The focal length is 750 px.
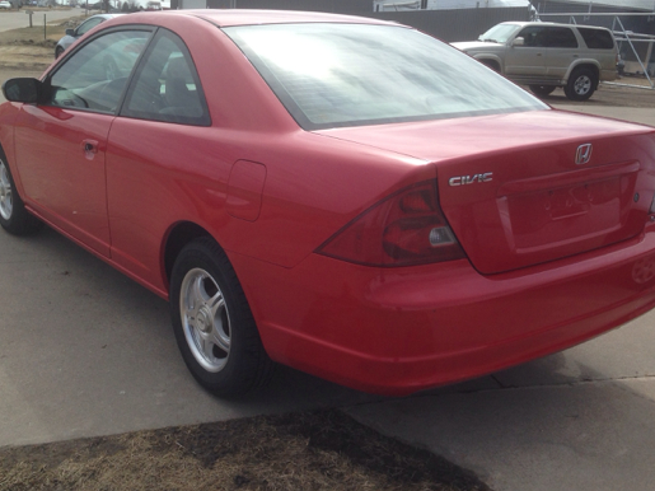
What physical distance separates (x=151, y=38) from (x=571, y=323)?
7.66 feet

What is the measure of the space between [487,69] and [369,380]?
2.01 metres

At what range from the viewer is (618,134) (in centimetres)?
275

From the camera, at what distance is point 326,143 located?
253 centimetres

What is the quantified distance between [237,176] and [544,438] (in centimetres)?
156

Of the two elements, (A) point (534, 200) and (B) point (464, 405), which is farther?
(B) point (464, 405)

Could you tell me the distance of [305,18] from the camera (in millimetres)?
3615

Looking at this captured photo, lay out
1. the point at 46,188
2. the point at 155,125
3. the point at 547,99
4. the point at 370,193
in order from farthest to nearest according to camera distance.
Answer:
the point at 547,99 → the point at 46,188 → the point at 155,125 → the point at 370,193

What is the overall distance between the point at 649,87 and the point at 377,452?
25356 mm

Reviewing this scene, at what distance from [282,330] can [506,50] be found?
17740 mm

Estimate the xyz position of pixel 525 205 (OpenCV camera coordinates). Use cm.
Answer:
(66, -13, 251)

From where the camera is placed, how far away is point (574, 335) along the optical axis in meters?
2.70

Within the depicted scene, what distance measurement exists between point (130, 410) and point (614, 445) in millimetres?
1907

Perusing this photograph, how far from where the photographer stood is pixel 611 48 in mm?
19957

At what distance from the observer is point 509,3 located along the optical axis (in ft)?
95.8

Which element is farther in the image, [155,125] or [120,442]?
[155,125]

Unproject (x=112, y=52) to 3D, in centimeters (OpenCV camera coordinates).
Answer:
(-115, -103, 403)

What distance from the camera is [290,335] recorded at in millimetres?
2579

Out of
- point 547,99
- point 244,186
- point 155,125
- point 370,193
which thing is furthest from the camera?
point 547,99

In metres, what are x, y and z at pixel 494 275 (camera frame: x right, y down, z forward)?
(0.55, 0.10, 2.46)

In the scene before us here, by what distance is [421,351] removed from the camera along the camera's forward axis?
7.70ft

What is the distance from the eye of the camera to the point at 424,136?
2.60m

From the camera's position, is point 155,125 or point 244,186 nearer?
point 244,186
